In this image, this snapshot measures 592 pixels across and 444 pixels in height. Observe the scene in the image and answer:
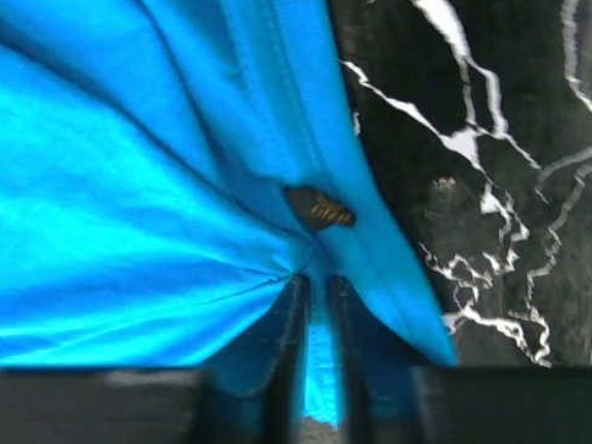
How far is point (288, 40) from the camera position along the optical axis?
110 millimetres

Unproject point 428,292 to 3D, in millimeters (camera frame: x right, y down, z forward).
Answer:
(42, 22, 149)

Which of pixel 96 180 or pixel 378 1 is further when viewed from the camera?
pixel 96 180

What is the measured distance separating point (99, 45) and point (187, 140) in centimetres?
3.0

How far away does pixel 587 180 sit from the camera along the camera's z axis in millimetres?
119

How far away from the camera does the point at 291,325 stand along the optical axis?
112mm

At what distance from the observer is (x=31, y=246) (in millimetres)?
149

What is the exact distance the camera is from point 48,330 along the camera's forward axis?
0.168 metres

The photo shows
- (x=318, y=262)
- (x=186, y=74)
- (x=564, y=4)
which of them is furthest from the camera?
(x=318, y=262)

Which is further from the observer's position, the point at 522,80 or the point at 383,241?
the point at 383,241

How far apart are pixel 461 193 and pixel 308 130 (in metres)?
0.045

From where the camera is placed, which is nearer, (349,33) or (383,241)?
(349,33)

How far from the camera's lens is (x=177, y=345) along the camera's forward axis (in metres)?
0.167

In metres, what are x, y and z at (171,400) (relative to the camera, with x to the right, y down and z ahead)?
(-0.011, 0.016, 0.043)

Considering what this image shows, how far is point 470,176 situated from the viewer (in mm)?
125

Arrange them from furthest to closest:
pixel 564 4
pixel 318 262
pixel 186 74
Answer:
pixel 318 262 → pixel 186 74 → pixel 564 4

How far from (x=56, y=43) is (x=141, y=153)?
0.032m

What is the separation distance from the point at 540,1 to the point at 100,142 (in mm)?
110

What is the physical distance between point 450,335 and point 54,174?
0.134 m

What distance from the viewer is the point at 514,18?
10.0 centimetres

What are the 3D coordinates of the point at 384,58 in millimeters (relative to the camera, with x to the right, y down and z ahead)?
(21, -38, 111)

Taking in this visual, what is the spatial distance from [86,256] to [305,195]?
0.071 metres

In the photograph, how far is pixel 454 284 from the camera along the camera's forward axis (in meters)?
0.149
